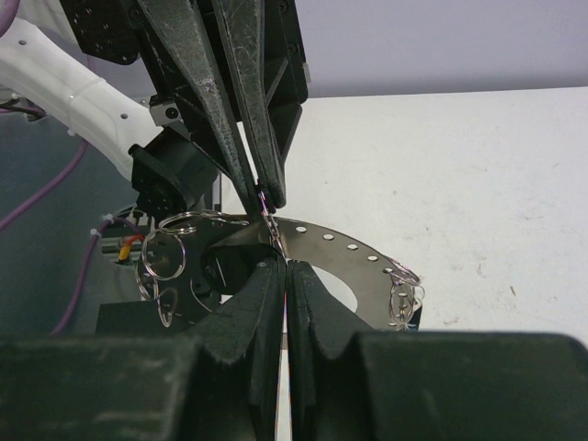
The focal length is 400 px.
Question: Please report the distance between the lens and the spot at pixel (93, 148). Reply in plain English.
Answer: Around 0.600 metres.

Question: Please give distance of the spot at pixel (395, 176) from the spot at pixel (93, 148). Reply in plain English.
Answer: The distance is about 0.456 metres.

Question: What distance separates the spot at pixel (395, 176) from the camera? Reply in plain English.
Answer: 0.588 metres.

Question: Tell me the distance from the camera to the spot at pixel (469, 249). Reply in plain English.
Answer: Maybe 0.514 metres.

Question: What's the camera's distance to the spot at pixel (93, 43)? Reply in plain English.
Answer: I'd say 0.278 metres.

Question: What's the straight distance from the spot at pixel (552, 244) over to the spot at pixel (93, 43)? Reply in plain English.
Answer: Approximately 0.564 metres.

